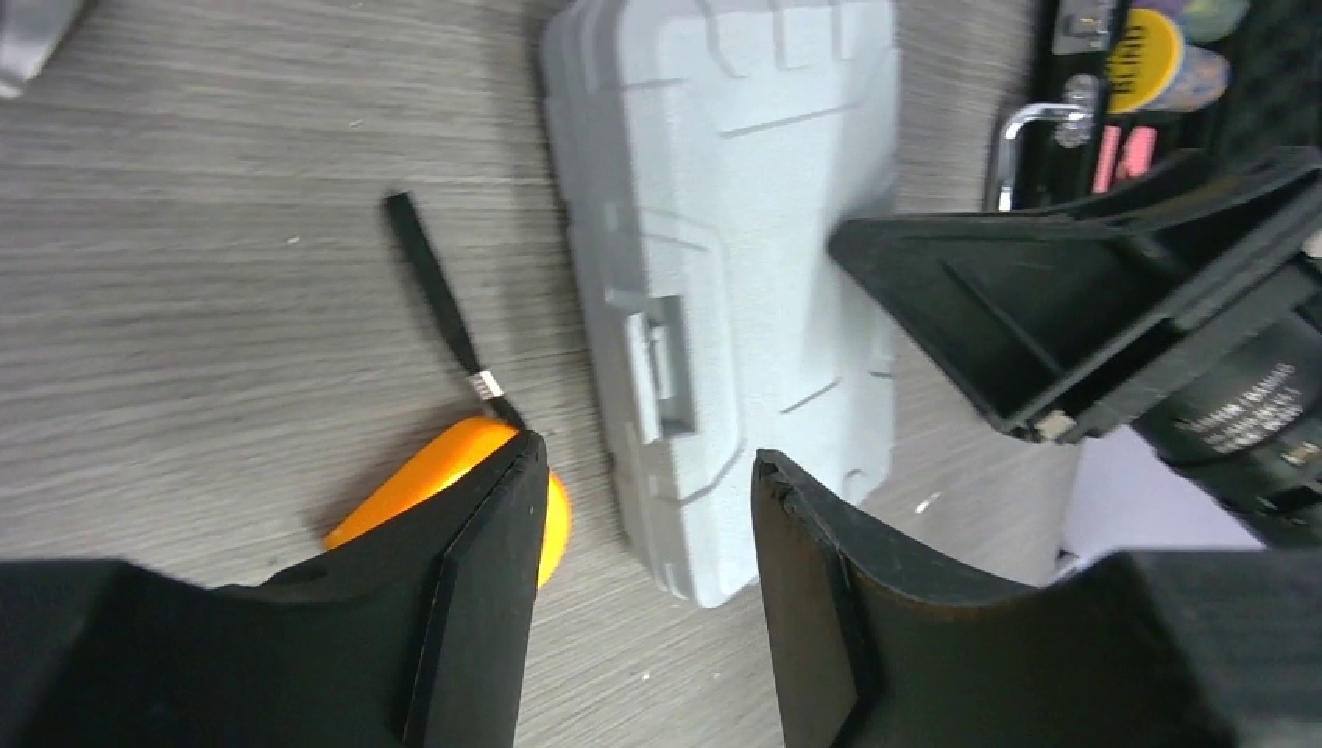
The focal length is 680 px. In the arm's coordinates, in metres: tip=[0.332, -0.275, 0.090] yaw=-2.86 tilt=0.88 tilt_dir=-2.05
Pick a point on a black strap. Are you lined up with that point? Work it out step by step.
Black strap: pixel (406, 225)
Going straight down, the gripper lands at: (504, 389)
Error right in the picture ≈ -0.023 m
Error up in the picture ≈ 0.048 m
Picture right, in the arm's axes = (cos(yaw), sin(yaw)) = (cos(-2.86), sin(-2.86)) = (-0.961, -0.278)
Picture up, in the arm's axes = (-sin(yaw), cos(yaw)) = (0.278, -0.961)
Move = error right · picture right + error up · picture up = -0.023 · (-0.961, -0.278) + 0.048 · (0.278, -0.961) = (0.035, -0.040) m
New position = tip + move = (0.332, -0.275) + (0.035, -0.040) = (0.367, -0.315) m
Length of the move = √(0.035² + (-0.040)²) = 0.053 m
Lined up (within 0.02 m)? 0.053 ≥ 0.02, so no
